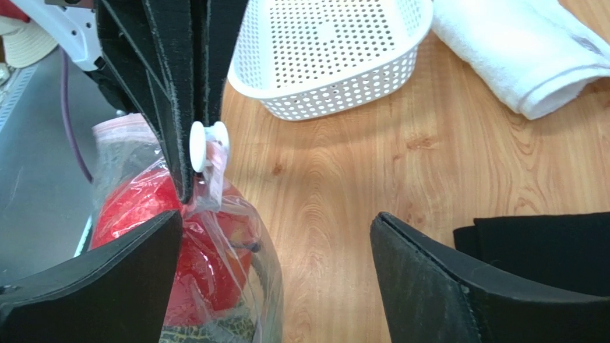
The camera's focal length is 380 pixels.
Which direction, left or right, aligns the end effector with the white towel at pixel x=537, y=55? My answer: right.
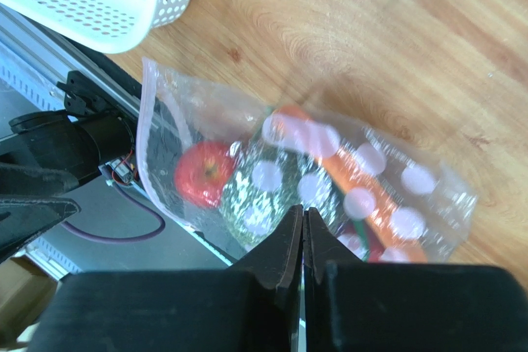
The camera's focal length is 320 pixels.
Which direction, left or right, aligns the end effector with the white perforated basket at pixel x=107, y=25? My answer: left.
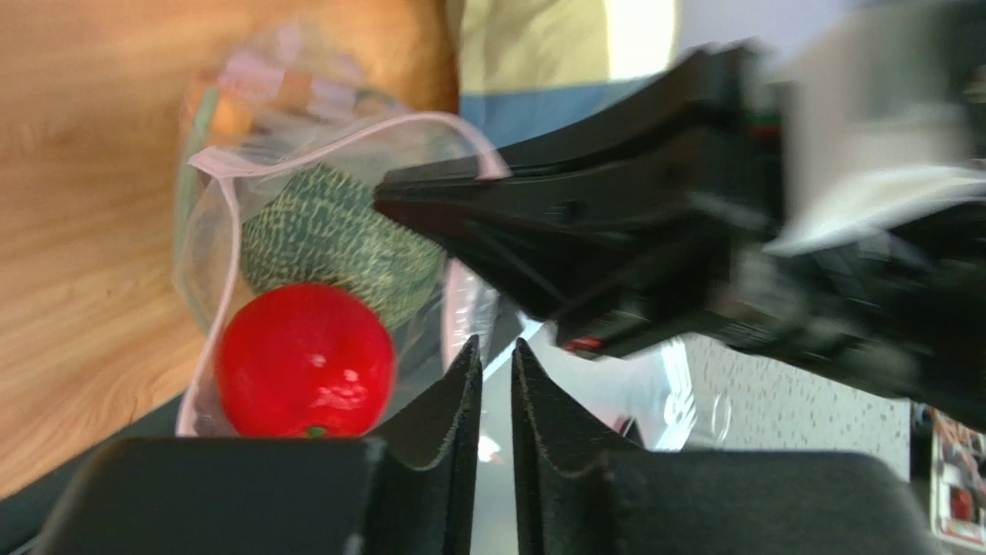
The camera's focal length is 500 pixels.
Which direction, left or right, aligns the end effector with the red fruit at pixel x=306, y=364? My answer: left.
